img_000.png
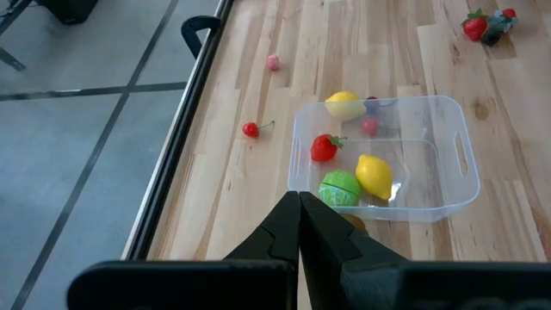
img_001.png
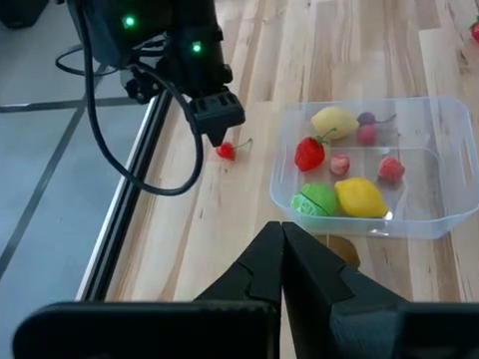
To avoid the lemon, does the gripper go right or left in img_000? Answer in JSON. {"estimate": "left"}
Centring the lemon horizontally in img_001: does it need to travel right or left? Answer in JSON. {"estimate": "left"}
